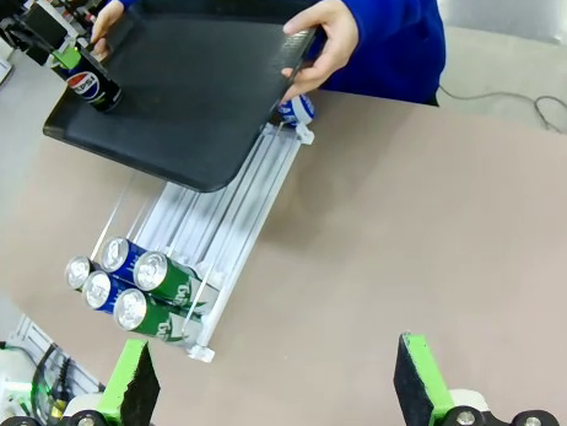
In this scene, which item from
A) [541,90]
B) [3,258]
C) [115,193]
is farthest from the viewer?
[541,90]

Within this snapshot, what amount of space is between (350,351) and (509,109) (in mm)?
1369

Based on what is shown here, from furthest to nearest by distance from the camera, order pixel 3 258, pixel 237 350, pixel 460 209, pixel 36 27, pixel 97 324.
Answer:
pixel 3 258 → pixel 97 324 → pixel 237 350 → pixel 460 209 → pixel 36 27

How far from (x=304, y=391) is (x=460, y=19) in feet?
5.968

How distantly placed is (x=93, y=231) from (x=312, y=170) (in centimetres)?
44.3

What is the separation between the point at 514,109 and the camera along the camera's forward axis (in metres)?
1.514

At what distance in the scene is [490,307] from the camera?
0.496 m

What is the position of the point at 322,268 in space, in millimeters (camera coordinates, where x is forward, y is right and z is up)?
(603, 52, -75)

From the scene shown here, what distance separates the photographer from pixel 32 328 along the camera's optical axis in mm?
976

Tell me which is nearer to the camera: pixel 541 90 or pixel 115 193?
pixel 115 193

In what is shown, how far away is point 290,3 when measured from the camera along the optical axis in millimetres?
517

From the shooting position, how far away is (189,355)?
0.623m

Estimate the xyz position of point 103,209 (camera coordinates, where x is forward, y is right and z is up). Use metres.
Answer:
(0.823, -0.349, 0.006)

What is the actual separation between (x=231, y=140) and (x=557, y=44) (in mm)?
1719

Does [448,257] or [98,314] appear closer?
[448,257]

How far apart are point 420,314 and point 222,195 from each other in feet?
1.176

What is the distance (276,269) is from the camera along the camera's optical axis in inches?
24.72

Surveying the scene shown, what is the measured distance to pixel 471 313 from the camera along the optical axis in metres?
0.502

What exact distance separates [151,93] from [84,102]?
14.6cm

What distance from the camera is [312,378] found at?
0.545 m

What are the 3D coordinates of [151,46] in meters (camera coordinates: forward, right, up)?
(0.641, -0.205, 0.258)

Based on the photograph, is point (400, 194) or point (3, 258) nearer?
point (400, 194)

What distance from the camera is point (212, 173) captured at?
0.489 metres
